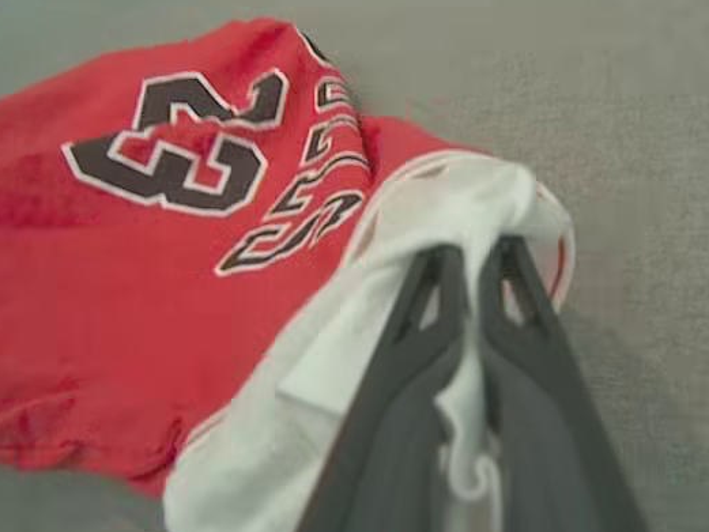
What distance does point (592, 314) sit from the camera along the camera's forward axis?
0.237 m

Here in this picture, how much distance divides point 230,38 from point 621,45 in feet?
0.652

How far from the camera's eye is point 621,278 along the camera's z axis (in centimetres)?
23.7

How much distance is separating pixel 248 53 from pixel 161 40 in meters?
0.185

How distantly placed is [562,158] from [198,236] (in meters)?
0.161

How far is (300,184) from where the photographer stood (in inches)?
11.61

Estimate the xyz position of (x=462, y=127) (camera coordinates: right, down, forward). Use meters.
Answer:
(0.051, -0.065, 0.308)

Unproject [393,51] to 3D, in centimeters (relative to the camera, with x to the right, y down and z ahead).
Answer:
(2.2, -11.9, 36.3)

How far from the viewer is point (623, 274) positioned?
0.778ft

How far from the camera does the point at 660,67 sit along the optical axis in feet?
0.890

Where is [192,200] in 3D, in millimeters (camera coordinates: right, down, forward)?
(-71, -30, 311)

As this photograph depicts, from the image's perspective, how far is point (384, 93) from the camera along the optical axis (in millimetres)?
347

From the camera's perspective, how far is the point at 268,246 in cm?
28.5

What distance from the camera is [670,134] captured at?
25.3 centimetres

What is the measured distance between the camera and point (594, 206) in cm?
25.5
